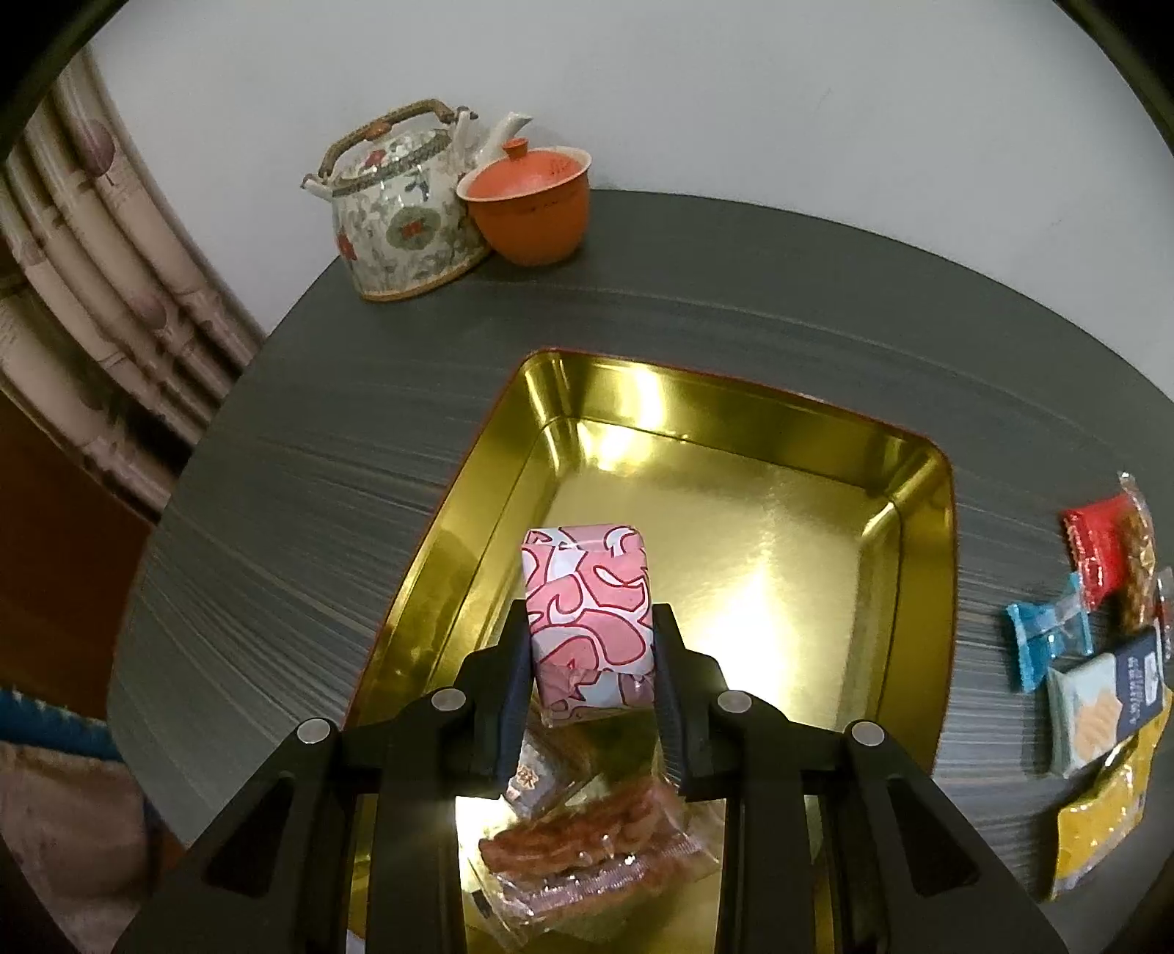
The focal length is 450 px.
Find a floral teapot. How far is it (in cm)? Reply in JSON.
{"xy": [405, 236], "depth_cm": 24.9}
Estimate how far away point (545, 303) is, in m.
0.264
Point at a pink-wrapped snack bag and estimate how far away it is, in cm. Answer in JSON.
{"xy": [588, 604], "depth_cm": 11.2}
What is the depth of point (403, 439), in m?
0.230
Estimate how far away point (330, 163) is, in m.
0.241
